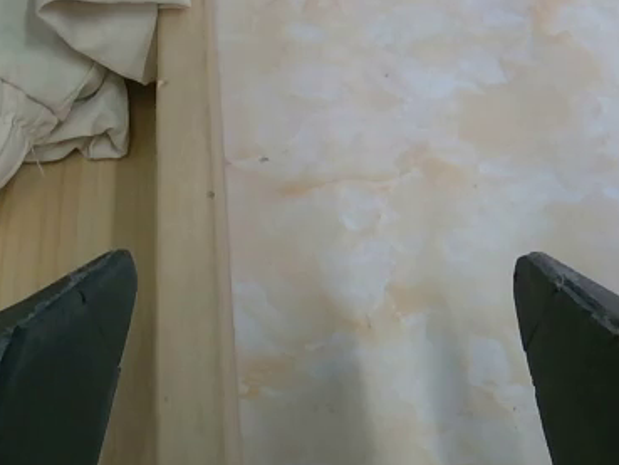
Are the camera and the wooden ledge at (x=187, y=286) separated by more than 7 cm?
yes
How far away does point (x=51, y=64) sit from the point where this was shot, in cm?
21.1 cm
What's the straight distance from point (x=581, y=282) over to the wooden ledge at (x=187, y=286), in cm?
9.5 cm
